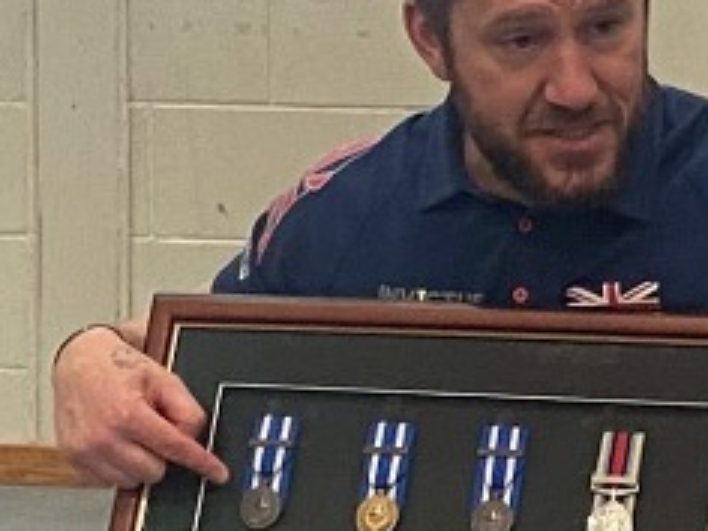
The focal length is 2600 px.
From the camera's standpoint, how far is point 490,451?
175 cm

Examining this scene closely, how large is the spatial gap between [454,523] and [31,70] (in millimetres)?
3690

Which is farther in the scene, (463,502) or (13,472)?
(13,472)

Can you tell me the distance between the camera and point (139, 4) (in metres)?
5.24

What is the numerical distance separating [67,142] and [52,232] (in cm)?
19

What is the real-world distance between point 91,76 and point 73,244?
34 centimetres

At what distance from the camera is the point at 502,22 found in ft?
6.73

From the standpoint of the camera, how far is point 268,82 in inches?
204

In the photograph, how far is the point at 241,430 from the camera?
1.83m

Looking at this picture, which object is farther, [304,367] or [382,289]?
[382,289]

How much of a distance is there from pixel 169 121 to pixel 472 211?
308 centimetres

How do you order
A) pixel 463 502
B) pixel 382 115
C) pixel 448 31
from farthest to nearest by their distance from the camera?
pixel 382 115, pixel 448 31, pixel 463 502

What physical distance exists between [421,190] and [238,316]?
419mm

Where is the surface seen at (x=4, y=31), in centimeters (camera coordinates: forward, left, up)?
(531, 71, 47)

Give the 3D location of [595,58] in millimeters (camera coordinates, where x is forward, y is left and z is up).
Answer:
(2026, -189, 162)

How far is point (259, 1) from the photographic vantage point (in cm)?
516

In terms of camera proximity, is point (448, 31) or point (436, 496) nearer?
point (436, 496)

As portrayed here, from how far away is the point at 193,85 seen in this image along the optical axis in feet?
17.1

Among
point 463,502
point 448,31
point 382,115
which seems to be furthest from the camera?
point 382,115

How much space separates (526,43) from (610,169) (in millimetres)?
125

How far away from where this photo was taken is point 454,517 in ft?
5.69

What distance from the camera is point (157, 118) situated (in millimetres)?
5254

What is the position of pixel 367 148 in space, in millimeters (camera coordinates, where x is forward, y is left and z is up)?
(2352, -12, 106)
